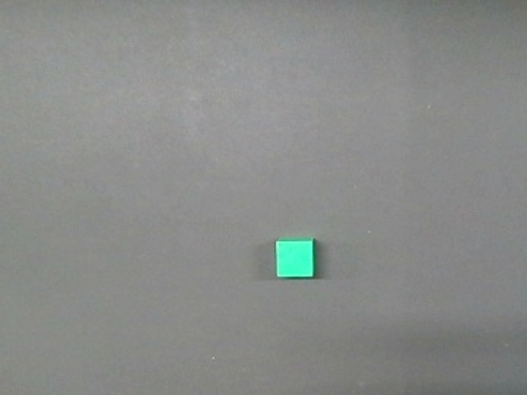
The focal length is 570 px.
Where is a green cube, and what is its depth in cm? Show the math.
Location: (295, 258)
Opposite edges: (294, 239), (297, 279)
Span in pixels = sqrt((297 - 294)^2 + (279 - 239)^2) = 40 px
Real span ≈ 3.8 cm
Distance = focal length * real span / span in pixels = 570 * 3.8 / 40 = 54.1 cm
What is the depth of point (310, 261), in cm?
55.2
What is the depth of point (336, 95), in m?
0.555
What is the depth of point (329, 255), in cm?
58.2
